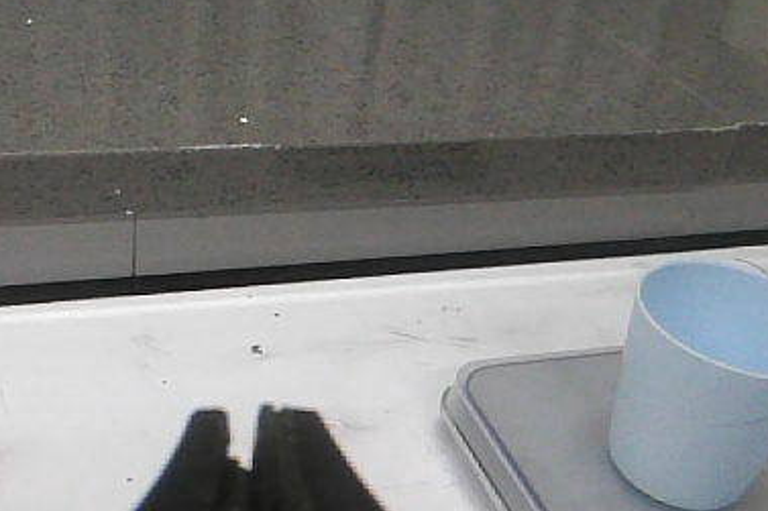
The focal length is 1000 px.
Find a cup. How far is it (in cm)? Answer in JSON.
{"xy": [714, 334], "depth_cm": 42.1}
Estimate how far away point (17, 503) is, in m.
0.440
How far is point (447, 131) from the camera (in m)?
0.579
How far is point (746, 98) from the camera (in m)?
0.656
